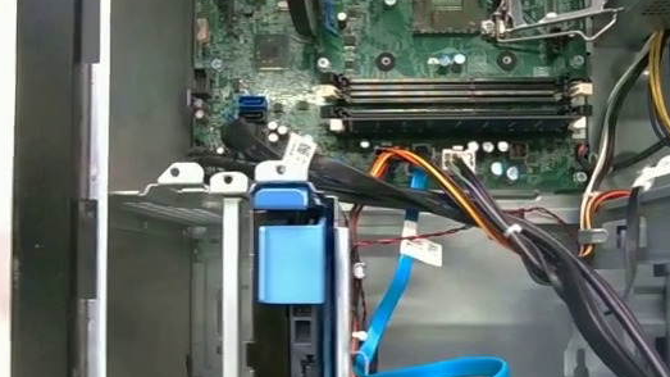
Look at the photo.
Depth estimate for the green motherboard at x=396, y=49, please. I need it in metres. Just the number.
0.315
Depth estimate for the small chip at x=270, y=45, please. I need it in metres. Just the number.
0.316
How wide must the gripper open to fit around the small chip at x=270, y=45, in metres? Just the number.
0.021
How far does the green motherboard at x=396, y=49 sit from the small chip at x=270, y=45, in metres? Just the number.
0.078
